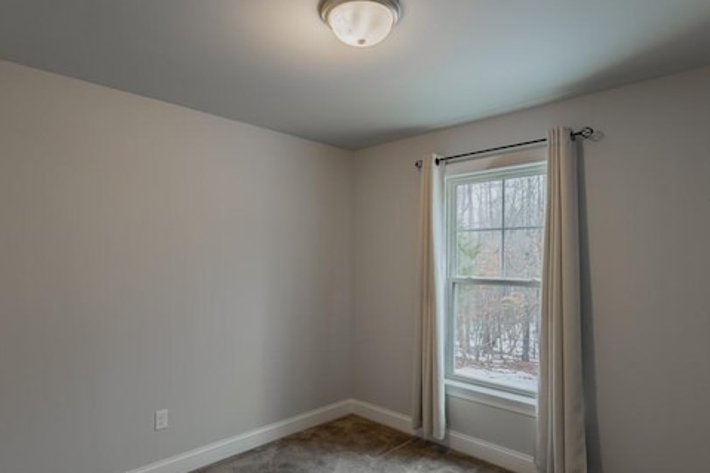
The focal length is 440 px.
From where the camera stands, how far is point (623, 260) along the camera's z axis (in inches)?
95.8

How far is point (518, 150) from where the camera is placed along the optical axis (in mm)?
2911

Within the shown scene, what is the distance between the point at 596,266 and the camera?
8.30ft

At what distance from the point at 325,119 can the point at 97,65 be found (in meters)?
1.39

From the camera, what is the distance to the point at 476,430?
9.88ft

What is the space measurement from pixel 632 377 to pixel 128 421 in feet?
9.60

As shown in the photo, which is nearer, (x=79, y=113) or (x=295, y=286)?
(x=79, y=113)

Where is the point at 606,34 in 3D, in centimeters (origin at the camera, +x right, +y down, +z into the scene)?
(111, -88, 195)

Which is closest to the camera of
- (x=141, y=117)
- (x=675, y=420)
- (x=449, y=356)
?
(x=675, y=420)

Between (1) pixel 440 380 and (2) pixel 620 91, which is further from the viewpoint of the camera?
(1) pixel 440 380

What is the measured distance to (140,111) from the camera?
2725mm

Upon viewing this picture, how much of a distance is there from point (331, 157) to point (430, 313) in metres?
1.62

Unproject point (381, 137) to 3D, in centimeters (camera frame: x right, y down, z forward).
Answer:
(22, -80, 359)

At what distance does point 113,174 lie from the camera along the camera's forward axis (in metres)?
2.60

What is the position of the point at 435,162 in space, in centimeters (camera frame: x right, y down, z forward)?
(60, -54, 326)

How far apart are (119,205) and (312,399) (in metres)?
2.10

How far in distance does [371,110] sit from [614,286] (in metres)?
1.84

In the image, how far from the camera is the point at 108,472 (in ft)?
8.12

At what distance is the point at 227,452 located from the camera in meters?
2.98

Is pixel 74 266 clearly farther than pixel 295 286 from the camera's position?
No

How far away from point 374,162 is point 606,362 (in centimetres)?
234

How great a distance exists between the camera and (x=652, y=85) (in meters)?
2.38

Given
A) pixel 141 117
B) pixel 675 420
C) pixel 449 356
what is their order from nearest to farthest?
pixel 675 420
pixel 141 117
pixel 449 356
